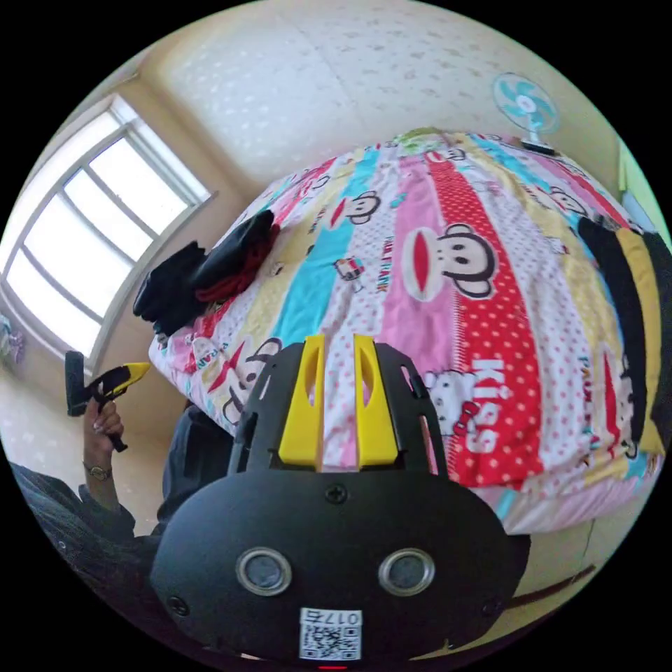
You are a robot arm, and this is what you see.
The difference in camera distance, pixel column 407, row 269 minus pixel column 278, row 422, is twenty-four centimetres.
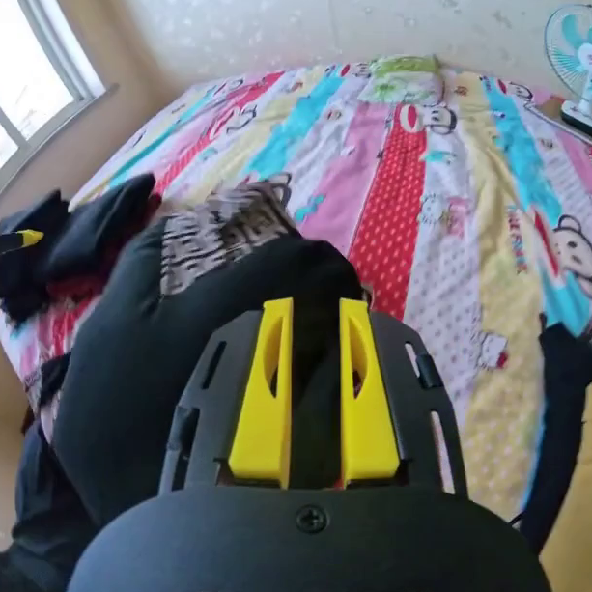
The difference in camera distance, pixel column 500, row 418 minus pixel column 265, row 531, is twenty-one centimetres.
